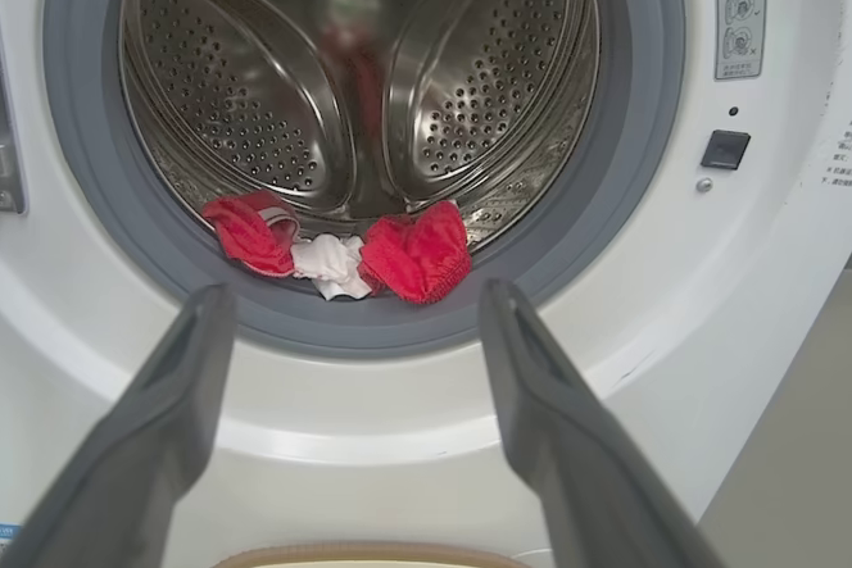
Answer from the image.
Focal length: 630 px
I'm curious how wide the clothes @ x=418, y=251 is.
7.7 cm
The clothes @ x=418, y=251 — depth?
44.3 cm
